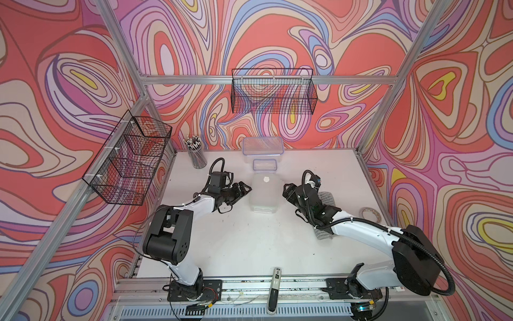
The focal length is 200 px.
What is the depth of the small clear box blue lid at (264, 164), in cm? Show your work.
Actual size: about 14.0 cm
Edge pixels: (252, 164), (276, 164)
Size in the image = 276 - 252 = 24 px
Depth = focal length * actual size / size in the image = 200 * 14.0 / 24 = 116.7 cm
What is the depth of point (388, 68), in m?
0.894
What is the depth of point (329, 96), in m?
1.008
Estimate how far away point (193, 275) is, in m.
0.633
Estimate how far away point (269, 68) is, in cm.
90.3
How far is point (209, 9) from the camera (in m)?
0.737
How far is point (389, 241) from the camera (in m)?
0.459
